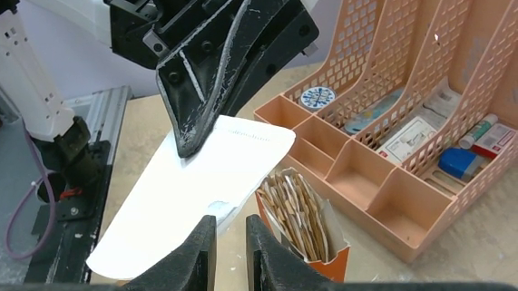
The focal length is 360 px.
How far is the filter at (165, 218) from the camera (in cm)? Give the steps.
Physical size ~ 10.8 cm
Edges: (117, 278), (246, 119)
Size in the image = sqrt((246 - 117)**2 + (278 - 119)**2) = 205 px
Depth = focal length * physical size / size in the image = 360 * 10.8 / 205 = 19.0 cm
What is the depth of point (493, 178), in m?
0.52
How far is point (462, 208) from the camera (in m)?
0.50
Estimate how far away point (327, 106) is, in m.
0.59
